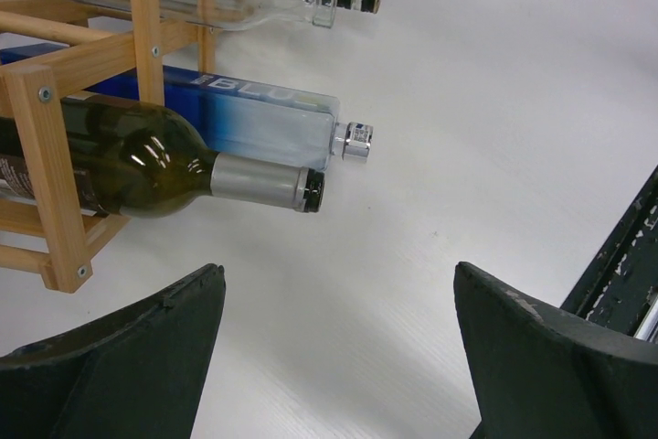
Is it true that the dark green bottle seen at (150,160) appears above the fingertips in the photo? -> yes
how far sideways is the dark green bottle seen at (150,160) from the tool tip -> left by 11.2 centimetres
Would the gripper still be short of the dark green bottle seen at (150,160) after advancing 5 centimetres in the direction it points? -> yes
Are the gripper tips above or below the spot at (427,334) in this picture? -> above
